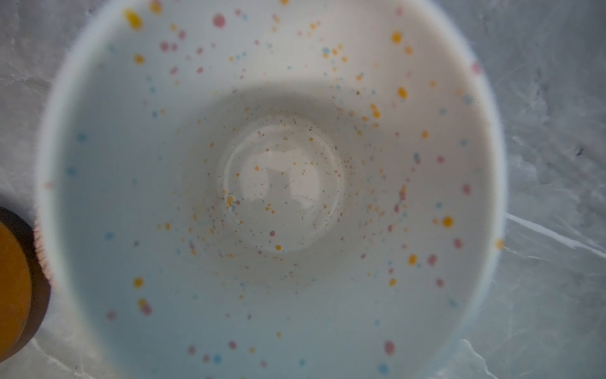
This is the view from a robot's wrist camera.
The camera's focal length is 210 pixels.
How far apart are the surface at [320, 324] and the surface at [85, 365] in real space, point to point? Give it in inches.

Roughly 7.6 inches.

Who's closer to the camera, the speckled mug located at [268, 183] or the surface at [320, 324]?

The surface at [320, 324].

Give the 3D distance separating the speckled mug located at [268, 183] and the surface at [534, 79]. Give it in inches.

Roughly 8.0 inches.

